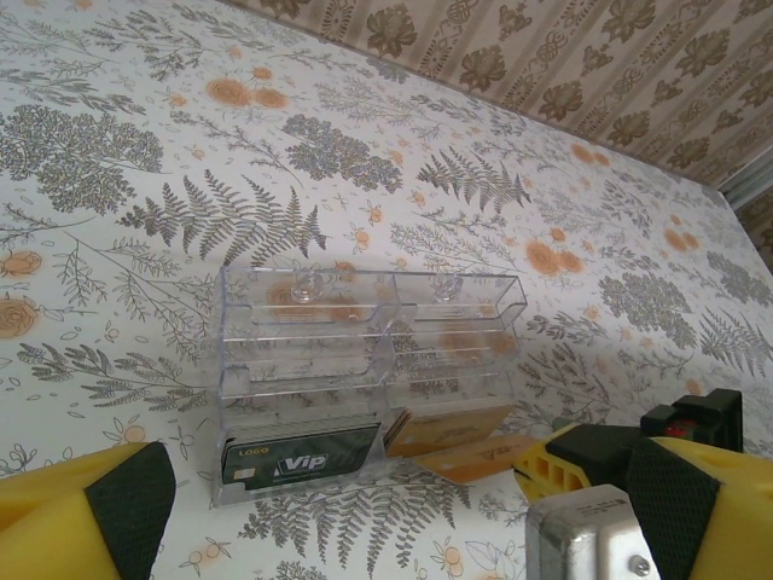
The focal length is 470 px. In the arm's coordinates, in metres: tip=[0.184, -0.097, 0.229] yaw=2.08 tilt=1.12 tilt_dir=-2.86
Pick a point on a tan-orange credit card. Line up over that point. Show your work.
Tan-orange credit card: pixel (423, 435)
Going straight down, the gripper lands at: (232, 566)
Error right in the picture ≈ 0.104 m
Error up in the picture ≈ 0.076 m
Picture right, in the arm's axes = (cos(yaw), sin(yaw)) = (cos(2.08), sin(2.08)) = (-0.487, 0.873)
Picture up, in the arm's axes = (-sin(yaw), cos(yaw)) = (-0.873, -0.487)
Move = error right * picture right + error up * picture up = 0.104 * (-0.487, 0.873) + 0.076 * (-0.873, -0.487) = (-0.117, 0.054) m
New position = tip + move = (0.184, -0.097) + (-0.117, 0.054) = (0.067, -0.043) m
Length of the move = sqrt((-0.117)^2 + 0.054^2) = 0.129 m
Lined up before the move (within 0.02 m)? 0.129 >= 0.02, so no
